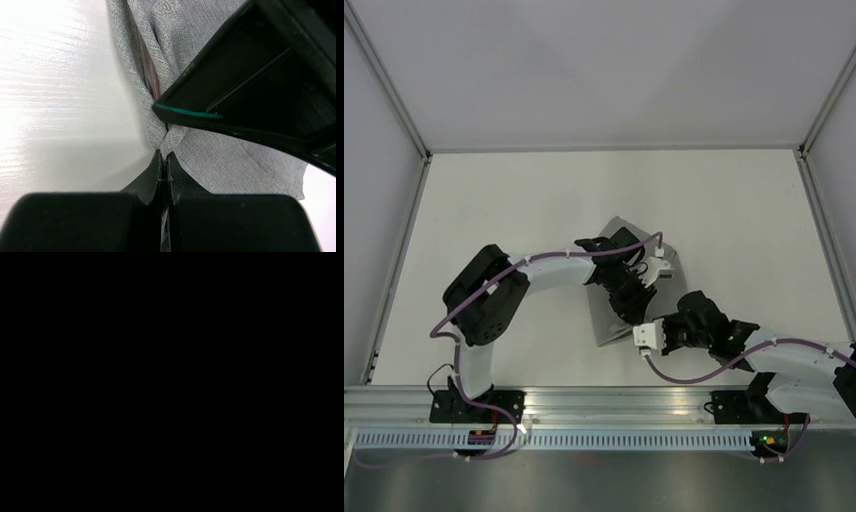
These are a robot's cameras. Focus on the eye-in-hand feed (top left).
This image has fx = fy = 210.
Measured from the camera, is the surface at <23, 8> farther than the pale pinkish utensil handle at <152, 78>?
No
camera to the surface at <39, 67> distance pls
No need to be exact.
5 inches
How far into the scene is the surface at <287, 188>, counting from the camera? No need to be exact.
10 inches
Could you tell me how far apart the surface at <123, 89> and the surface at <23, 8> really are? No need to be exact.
3 inches
